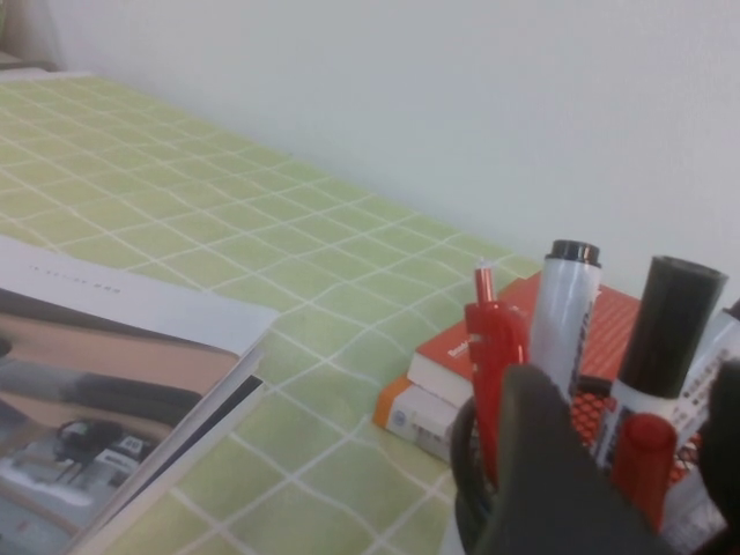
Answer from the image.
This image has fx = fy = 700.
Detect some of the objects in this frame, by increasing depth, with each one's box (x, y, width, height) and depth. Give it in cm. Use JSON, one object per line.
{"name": "red pen", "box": [610, 413, 68, 119], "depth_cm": 11.6}
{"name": "white marker", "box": [593, 257, 134, 214], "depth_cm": 15.8}
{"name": "black mesh pen holder", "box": [451, 376, 247, 178], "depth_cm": 16.9}
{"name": "red pen", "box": [465, 262, 63, 222], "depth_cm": 17.5}
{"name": "white marker", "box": [671, 301, 69, 148], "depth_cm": 18.8}
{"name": "white marker", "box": [528, 240, 73, 164], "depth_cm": 18.8}
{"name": "magazine", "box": [0, 237, 276, 318], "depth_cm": 28.5}
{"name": "orange and white book", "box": [373, 376, 85, 85], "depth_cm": 31.6}
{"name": "red book", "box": [407, 273, 232, 134], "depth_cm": 32.5}

